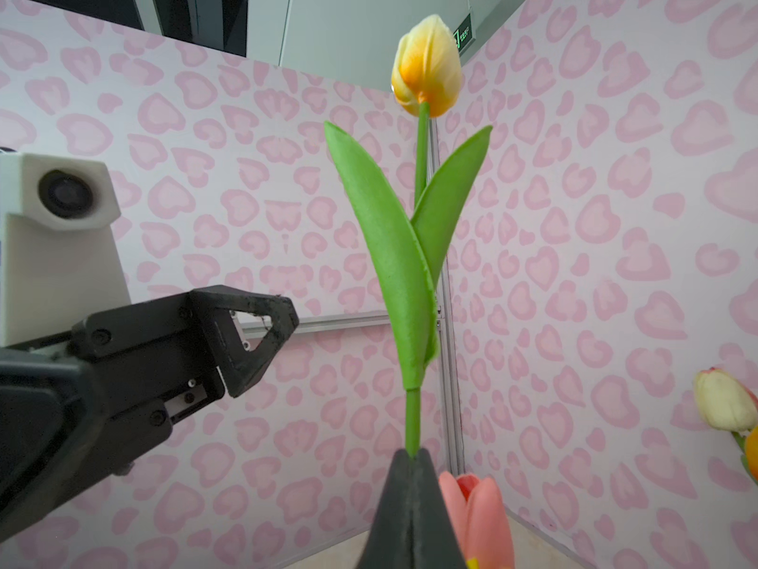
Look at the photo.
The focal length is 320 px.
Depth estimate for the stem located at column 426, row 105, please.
14.4 centimetres

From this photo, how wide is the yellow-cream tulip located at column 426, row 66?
3.1 centimetres

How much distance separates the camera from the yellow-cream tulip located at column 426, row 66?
13.8 centimetres

